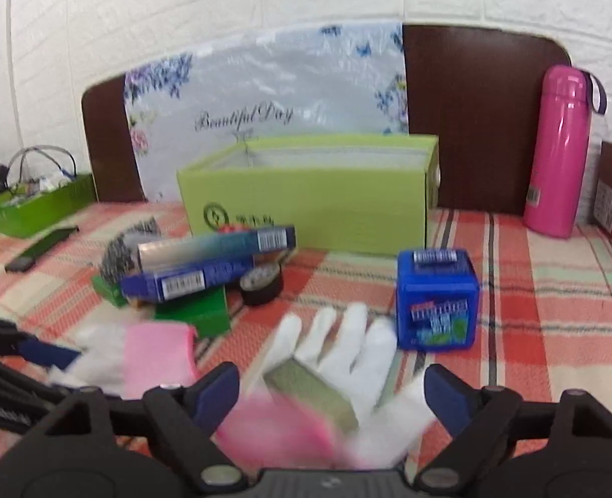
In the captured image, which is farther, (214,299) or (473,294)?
(214,299)

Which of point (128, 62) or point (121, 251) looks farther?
point (128, 62)

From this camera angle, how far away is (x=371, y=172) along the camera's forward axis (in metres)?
0.33

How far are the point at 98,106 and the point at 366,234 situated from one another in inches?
24.68

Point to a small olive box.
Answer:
(314, 394)

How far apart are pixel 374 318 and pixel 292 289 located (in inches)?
3.28

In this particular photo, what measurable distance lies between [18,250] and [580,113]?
880mm

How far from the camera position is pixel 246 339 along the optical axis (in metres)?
0.28

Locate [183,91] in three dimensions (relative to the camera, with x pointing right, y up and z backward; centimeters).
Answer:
(-20.2, 25.8, -55.2)

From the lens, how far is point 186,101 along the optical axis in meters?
0.56

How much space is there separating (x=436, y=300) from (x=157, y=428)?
0.20 m

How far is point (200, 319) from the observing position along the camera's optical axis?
275 mm

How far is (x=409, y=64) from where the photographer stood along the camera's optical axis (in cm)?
41.9

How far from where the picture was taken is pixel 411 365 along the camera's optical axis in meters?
0.24

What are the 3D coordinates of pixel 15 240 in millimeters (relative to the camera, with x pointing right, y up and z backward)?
(-603, 30, -602)

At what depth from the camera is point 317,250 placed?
0.40 m

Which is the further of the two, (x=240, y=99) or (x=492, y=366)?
(x=240, y=99)

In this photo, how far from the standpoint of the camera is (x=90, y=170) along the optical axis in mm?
744
